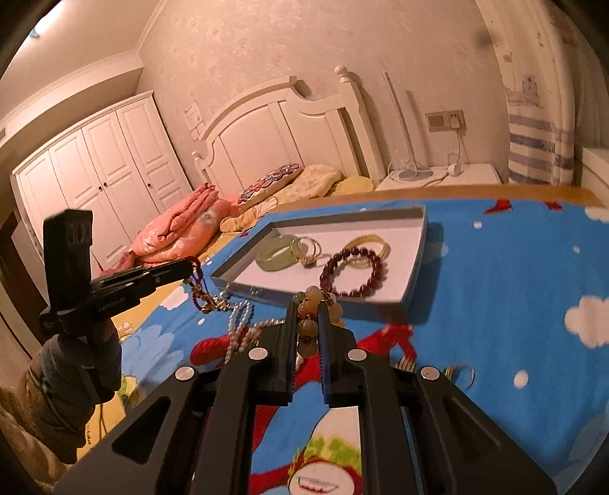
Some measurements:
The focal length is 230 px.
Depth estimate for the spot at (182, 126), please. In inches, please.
Estimated at 68.2 in.
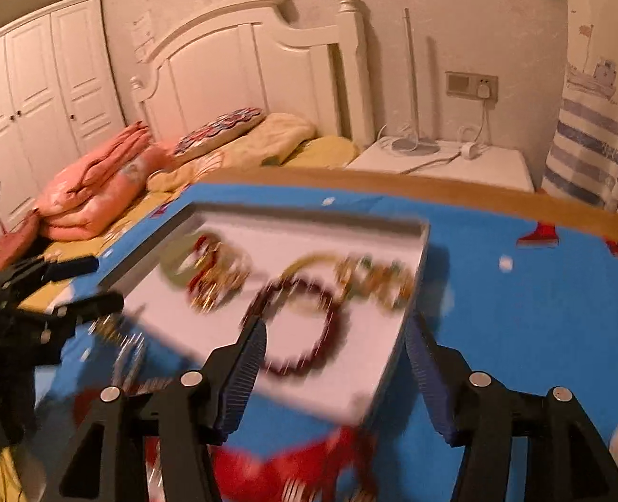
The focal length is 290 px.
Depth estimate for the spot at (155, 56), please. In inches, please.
Estimated at 48.1 in.
